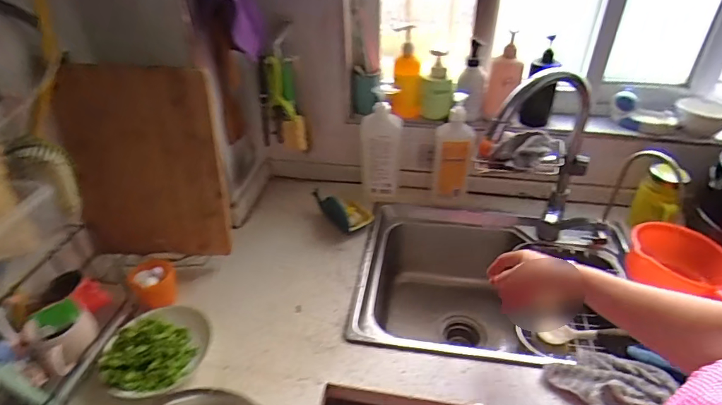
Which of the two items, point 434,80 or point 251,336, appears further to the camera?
point 434,80

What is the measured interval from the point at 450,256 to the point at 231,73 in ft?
2.23

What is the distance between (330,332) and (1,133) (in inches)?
23.73

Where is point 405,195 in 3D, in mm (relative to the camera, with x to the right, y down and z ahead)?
(116, -19, 1132)

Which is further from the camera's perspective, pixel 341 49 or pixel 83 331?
pixel 341 49

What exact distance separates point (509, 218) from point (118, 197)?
33.36 inches

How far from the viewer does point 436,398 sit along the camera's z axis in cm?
68.3

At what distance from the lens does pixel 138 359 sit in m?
0.70

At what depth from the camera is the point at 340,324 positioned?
80.3 cm

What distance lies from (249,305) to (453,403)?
40.6 cm

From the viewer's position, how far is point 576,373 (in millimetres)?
699

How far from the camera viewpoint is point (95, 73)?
0.72 m

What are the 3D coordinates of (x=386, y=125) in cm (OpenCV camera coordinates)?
(6.0, -18.1, 101.9)

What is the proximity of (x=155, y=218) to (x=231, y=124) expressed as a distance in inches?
9.76

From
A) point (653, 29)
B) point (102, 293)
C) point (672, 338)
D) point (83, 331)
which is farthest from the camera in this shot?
point (653, 29)

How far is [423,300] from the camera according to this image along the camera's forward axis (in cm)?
114.9

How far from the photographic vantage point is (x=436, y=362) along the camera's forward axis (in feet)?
2.40

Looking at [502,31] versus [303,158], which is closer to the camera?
[502,31]

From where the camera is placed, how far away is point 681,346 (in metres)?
0.48

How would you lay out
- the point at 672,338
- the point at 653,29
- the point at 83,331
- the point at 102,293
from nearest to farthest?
1. the point at 672,338
2. the point at 83,331
3. the point at 102,293
4. the point at 653,29

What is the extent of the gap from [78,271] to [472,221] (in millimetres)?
836

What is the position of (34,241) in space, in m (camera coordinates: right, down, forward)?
(-0.457, 0.055, 0.611)

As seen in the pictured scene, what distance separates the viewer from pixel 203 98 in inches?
29.49
